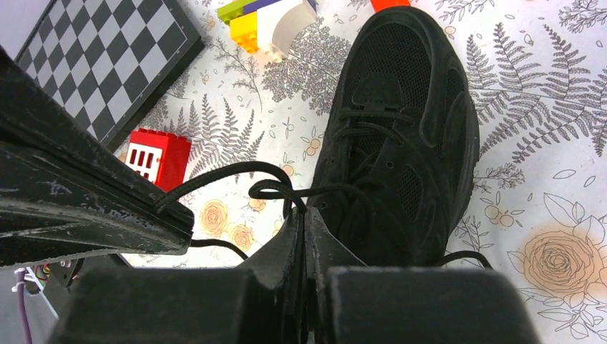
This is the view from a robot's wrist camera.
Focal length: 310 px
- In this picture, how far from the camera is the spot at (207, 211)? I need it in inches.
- 12.9 in
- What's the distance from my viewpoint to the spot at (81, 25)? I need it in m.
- 0.445 m
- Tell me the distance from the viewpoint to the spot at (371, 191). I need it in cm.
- 15.9 cm
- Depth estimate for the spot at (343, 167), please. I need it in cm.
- 17.3 cm
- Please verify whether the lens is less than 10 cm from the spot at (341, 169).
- no
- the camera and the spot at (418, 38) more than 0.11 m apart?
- yes
